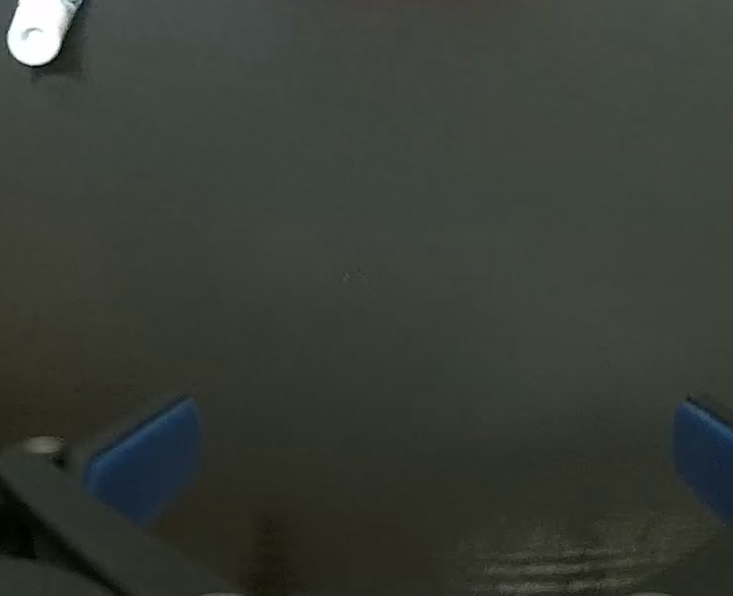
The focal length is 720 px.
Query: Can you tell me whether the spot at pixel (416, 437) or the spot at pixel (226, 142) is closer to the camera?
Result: the spot at pixel (416, 437)
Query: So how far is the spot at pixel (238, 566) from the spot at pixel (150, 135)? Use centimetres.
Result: 16.2 cm
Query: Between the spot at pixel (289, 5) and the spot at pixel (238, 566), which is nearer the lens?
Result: the spot at pixel (238, 566)
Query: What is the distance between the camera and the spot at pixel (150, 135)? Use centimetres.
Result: 26.5 cm
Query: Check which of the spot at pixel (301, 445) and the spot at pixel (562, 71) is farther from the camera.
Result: the spot at pixel (562, 71)
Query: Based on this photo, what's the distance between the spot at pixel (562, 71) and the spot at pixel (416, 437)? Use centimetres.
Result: 16.0 cm
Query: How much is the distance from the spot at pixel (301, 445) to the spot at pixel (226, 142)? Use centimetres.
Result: 11.8 cm
